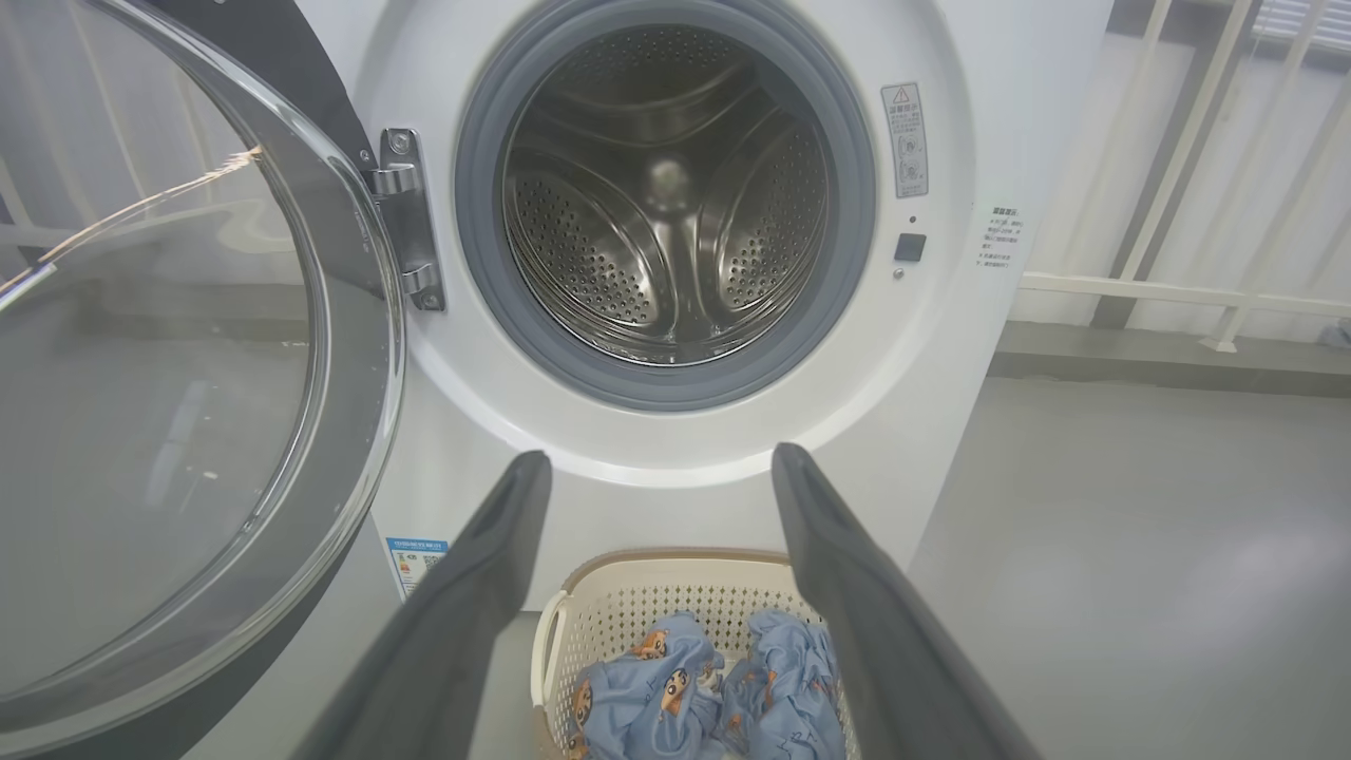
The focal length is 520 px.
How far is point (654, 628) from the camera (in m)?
0.542
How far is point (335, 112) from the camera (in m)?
0.323
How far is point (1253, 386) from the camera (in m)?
1.326
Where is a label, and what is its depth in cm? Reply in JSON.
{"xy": [902, 93], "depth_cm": 37.9}
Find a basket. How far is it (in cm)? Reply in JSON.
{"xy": [630, 587], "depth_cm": 57.0}
